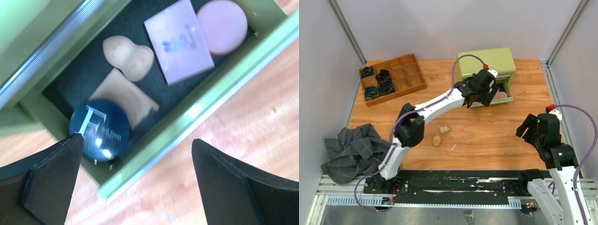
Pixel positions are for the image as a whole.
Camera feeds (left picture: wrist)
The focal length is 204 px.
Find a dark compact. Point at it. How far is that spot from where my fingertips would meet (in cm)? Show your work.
Where the fingertips would meet: at (137, 140), depth ≈ 14.9 cm
Dark compact: at (99, 128), depth ≈ 20.6 cm
Ahead = object depth - fingertip depth = 20.6 - 14.9 = 5.7 cm
Right of the fingertips ≈ -3.8 cm
Down from the fingertips ≈ -0.5 cm
Straight-line distance = sqrt(ahead^2 + right^2 + down^2) = sqrt(5.7^2 + (-3.8)^2 + (-0.5)^2) = 6.9 cm
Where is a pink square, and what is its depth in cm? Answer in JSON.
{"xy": [179, 40], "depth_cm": 20.8}
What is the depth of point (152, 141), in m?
0.186
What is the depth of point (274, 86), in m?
0.234
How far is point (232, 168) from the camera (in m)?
0.088
